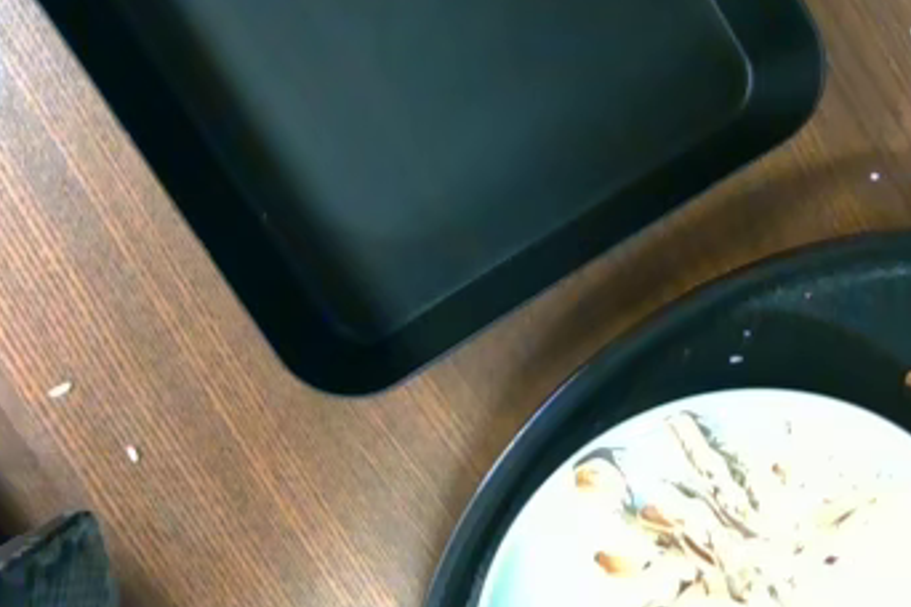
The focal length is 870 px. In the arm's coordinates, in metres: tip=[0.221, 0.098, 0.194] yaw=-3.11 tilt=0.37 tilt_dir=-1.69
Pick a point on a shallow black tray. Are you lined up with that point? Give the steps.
Shallow black tray: at (403, 35)
Where the gripper would land: (500, 301)
Error right in the image: about -0.032 m
Error up in the image: about 0.086 m
Image right, in the arm's axes = (cos(yaw), sin(yaw)) = (cos(-3.11), sin(-3.11)) = (-1.000, -0.032)
Image up, in the arm's axes = (-sin(yaw), cos(yaw)) = (0.032, -1.000)
Move = error right * image right + error up * image up = -0.032 * (-1.000, -0.032) + 0.086 * (0.032, -1.000) = (0.035, -0.085) m
Goal = tip + move = (0.221, 0.098) + (0.035, -0.085) = (0.256, 0.013) m
Length of the move = sqrt(0.035^2 + (-0.085)^2) = 0.092 m
Lined up (within 0.02 m)? 0.092 >= 0.02, so no
